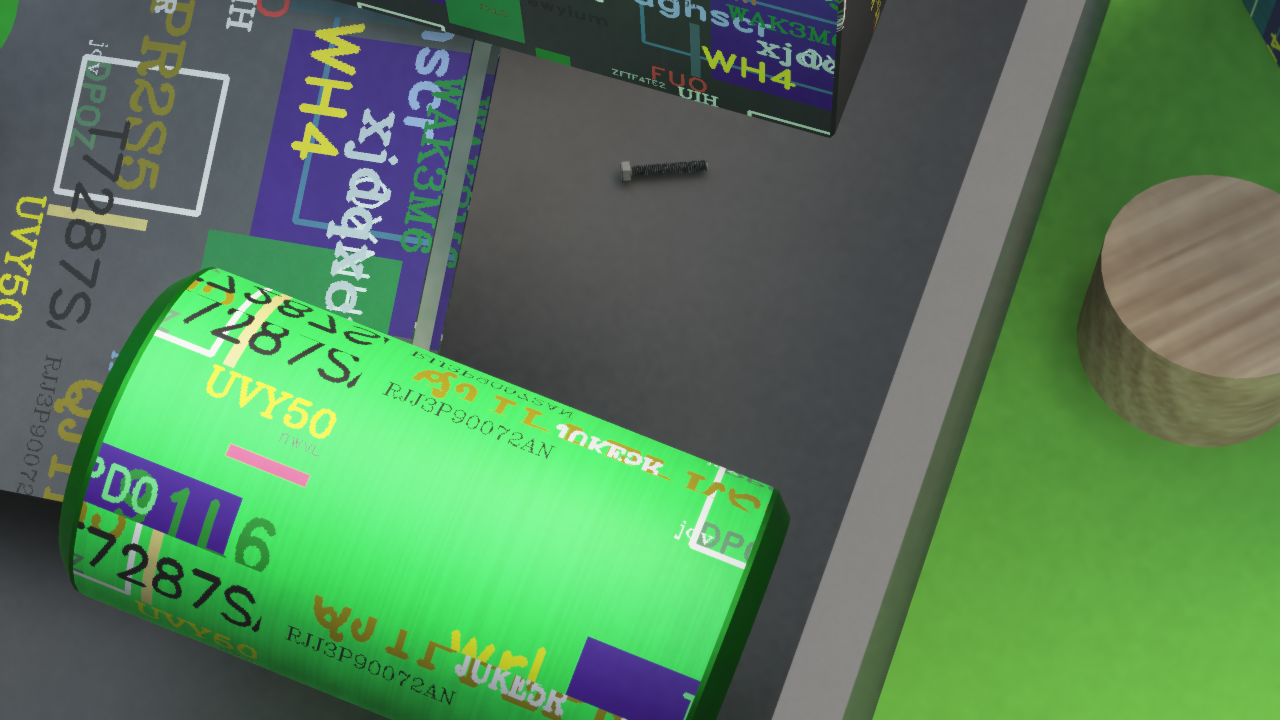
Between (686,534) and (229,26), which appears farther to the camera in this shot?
(229,26)

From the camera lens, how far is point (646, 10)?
438 millimetres

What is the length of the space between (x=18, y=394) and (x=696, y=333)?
15.8 cm

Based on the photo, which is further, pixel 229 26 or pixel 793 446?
pixel 793 446

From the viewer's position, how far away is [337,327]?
426mm

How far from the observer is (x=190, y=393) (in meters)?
0.406

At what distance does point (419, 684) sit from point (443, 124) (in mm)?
124

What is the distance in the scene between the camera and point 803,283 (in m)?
0.560

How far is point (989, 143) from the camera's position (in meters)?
0.375

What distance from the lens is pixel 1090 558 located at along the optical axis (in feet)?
1.726

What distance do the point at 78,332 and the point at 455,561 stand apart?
12.8cm

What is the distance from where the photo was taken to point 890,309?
55.6 centimetres

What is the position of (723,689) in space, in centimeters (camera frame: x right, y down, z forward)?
(1.4, 5.7, 40.1)

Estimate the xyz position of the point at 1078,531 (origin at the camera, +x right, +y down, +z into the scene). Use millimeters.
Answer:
(100, 39, 530)

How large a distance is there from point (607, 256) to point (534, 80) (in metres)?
0.057

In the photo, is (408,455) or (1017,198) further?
(408,455)

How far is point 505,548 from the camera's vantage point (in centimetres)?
40.1
